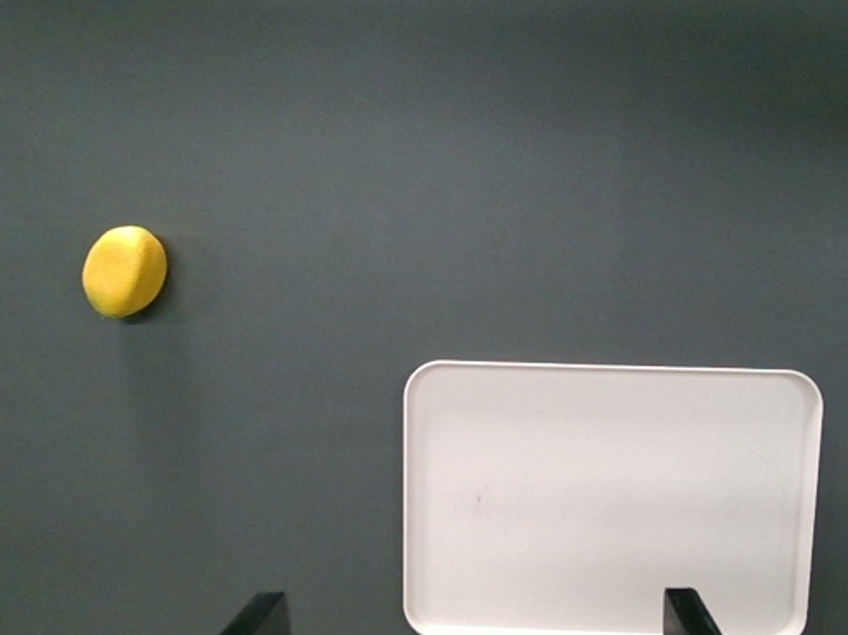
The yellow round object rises 26 mm from the table.
